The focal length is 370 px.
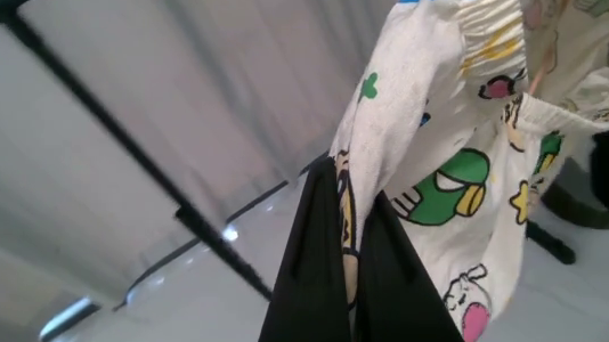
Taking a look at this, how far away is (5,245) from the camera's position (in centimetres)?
127.2

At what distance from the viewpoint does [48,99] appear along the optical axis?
1.15 m

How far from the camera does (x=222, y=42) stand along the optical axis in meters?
1.33

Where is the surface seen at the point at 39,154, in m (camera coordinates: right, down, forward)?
(-0.877, -0.054, 1.229)

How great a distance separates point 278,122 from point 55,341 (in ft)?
4.43

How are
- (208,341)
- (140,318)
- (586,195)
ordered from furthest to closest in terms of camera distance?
1. (140,318)
2. (208,341)
3. (586,195)

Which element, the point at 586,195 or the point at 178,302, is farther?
the point at 178,302

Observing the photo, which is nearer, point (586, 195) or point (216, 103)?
point (586, 195)

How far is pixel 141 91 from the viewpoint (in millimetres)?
1287

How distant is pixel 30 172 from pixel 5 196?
0.392ft

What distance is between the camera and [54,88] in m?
1.13

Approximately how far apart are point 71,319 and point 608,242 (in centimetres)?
199.9

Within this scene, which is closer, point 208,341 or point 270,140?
point 208,341

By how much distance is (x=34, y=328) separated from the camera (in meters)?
1.52

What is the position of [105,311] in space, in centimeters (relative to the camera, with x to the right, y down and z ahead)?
(-85.1, 60.4, 157.3)

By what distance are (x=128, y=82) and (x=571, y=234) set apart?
1.48 meters

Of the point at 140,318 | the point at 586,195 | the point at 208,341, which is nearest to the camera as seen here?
the point at 586,195

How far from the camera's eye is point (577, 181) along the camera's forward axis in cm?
92.5

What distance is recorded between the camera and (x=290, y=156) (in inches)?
65.74

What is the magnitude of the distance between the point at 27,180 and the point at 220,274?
0.76 m

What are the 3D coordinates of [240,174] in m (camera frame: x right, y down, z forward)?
(-0.284, 0.019, 1.654)

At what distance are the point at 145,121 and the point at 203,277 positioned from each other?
2.210 feet

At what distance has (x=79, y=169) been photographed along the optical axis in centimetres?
131.5
